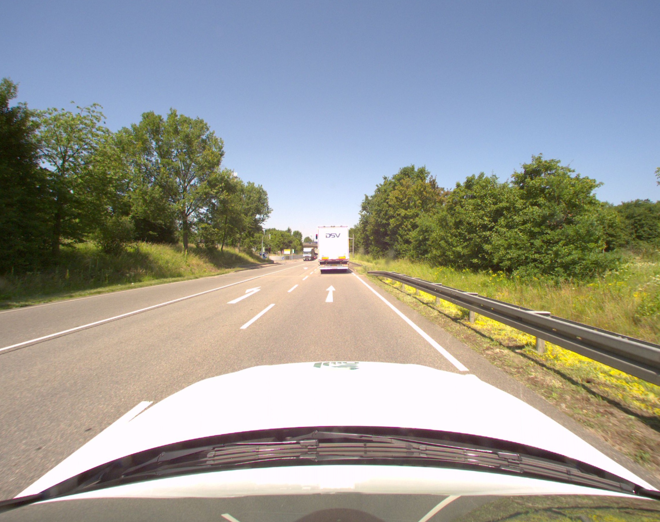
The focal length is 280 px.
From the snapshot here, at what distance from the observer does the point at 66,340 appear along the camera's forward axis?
521 centimetres

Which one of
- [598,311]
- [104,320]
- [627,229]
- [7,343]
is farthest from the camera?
[627,229]

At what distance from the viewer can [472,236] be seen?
13070 millimetres

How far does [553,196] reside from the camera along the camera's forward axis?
951 cm

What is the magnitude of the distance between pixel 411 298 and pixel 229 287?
9.05 metres

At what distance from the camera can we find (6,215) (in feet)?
36.6

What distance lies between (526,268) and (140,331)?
11368 mm

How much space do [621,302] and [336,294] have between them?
7.69 metres

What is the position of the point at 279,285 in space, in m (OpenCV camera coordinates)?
(-2.60, 1.24, 14.65)

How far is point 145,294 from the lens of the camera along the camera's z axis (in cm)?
1170

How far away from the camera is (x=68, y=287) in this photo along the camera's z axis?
508 inches

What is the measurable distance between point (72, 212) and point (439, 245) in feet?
66.4

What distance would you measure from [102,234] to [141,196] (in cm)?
1002

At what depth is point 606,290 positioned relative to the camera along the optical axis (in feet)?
20.2

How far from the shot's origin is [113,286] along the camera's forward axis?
14.5 m

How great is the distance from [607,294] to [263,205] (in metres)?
47.2

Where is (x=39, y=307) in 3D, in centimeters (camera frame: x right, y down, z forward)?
(-914, 144, 897)

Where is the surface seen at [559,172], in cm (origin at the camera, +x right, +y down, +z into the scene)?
(835, -317, 999)

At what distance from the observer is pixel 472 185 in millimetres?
14919

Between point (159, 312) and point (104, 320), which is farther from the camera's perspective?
point (159, 312)

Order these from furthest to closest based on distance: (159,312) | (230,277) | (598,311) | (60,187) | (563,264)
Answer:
(230,277) > (60,187) > (563,264) > (159,312) > (598,311)

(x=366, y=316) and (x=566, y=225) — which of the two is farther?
(x=566, y=225)

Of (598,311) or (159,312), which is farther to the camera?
(159,312)
